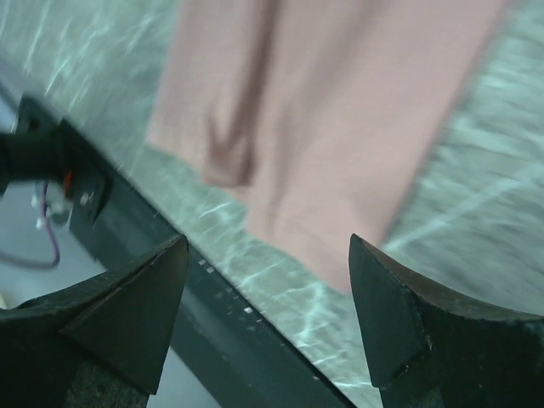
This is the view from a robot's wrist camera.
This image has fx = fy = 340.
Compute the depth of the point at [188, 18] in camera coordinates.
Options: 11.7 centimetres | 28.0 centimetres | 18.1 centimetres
28.0 centimetres

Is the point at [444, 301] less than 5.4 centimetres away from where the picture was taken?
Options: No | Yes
No

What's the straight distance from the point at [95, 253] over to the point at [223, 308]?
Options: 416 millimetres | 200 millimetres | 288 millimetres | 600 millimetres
200 millimetres

